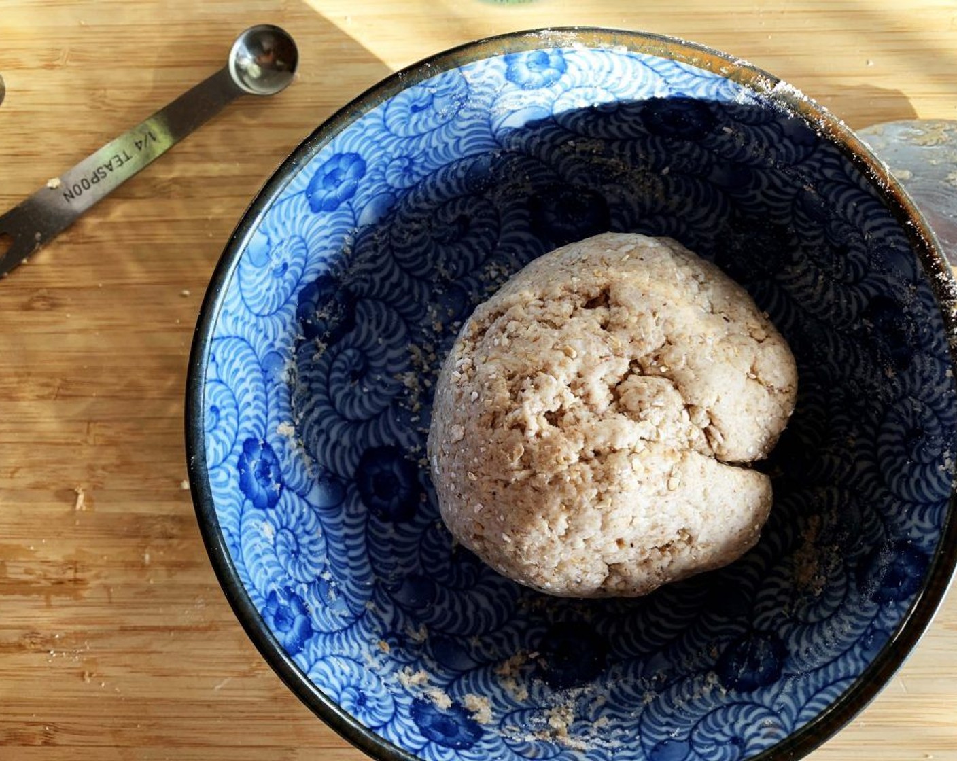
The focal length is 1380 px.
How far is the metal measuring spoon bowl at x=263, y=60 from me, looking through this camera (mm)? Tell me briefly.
Estimated at 358 mm.
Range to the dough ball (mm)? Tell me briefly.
It's 303 mm away.
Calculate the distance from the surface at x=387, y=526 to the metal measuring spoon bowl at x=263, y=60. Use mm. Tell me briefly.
125 mm or so.
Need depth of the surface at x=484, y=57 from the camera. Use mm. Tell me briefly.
319 mm or so.
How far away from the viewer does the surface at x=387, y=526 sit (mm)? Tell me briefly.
349 mm from the camera.
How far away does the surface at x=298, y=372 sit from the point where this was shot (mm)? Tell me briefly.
343 mm.
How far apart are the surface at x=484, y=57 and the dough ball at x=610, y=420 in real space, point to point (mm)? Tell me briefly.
Just about 90 mm.
